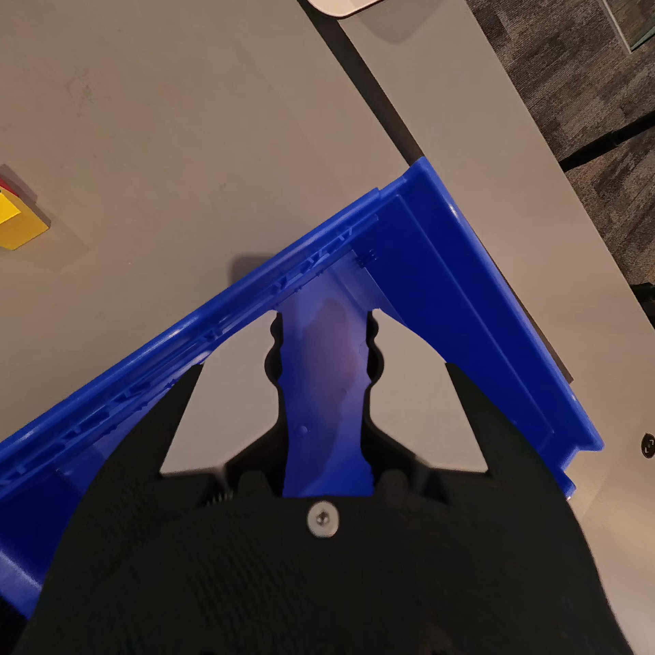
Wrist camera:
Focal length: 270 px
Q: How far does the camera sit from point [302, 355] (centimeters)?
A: 22.2 cm
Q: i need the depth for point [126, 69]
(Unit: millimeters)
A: 197 mm
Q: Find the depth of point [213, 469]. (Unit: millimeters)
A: 62 mm
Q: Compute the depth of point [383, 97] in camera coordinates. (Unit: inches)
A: 10.1 in
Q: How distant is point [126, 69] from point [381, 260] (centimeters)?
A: 23.0 cm
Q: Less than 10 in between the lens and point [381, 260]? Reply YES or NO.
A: YES
